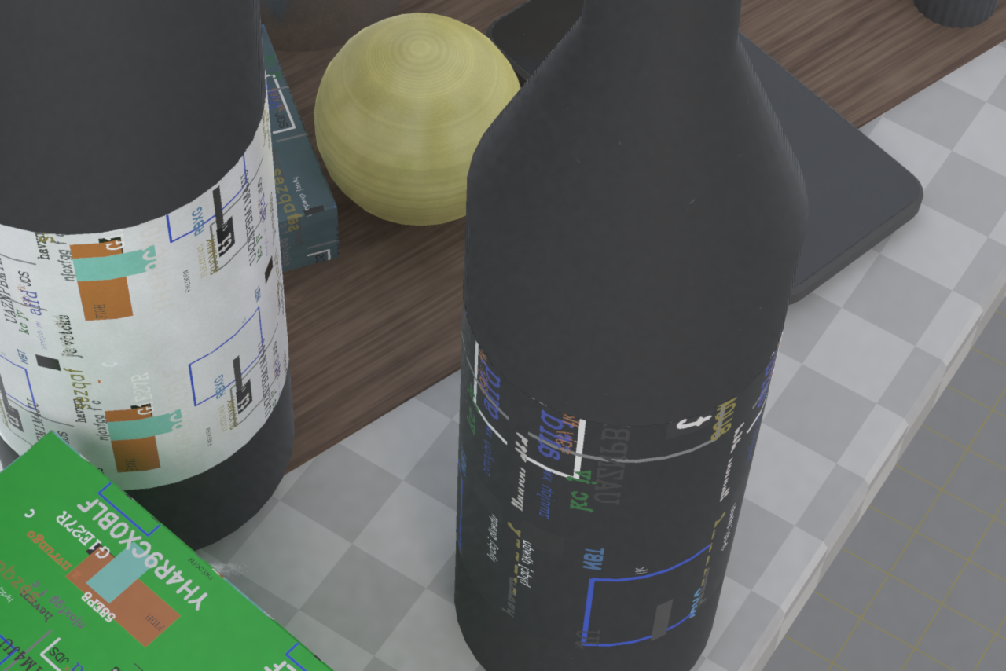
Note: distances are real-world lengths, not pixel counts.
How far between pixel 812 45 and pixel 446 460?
0.692ft

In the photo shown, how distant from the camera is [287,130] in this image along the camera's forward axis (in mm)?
701

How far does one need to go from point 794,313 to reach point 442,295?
112 millimetres

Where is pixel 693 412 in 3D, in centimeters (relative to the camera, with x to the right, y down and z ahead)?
(4.3, 1.7, 49.8)

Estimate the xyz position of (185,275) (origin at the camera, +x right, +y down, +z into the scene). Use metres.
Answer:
(-0.078, -0.015, 0.540)

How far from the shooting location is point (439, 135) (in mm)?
665

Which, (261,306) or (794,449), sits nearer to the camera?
(261,306)

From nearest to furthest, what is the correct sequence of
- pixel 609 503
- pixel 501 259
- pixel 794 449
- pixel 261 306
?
pixel 501 259 → pixel 609 503 → pixel 261 306 → pixel 794 449

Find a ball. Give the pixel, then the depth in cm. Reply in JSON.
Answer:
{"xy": [410, 115], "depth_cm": 66.4}

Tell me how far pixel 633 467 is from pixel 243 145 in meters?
0.12

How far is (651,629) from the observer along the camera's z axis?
58.3 centimetres

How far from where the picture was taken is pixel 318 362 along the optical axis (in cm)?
68.3

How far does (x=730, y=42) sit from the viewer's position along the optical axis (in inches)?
17.20

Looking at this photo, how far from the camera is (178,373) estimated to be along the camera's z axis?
0.57 m

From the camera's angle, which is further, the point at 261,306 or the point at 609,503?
the point at 261,306

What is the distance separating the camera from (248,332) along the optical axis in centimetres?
58.2

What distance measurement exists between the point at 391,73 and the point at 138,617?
200 millimetres

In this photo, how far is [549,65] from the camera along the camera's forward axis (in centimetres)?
45.9
